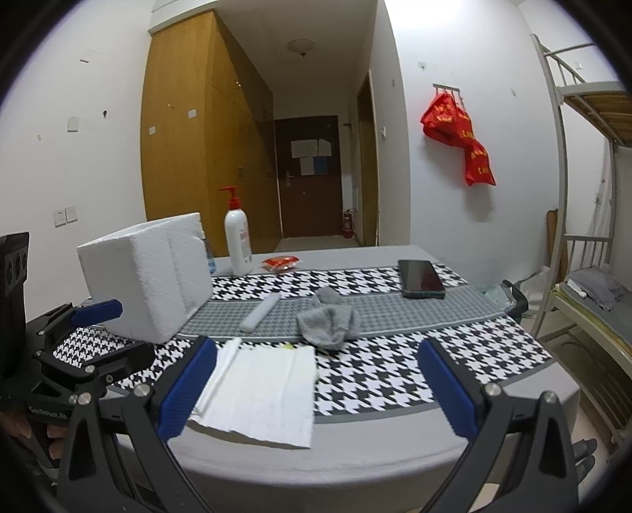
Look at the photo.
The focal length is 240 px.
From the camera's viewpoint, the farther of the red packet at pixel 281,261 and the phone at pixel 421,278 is the red packet.
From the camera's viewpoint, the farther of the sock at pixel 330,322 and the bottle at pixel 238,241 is the bottle.
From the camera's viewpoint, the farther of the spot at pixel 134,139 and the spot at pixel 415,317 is the spot at pixel 134,139.
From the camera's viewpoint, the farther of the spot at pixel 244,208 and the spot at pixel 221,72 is the spot at pixel 244,208.
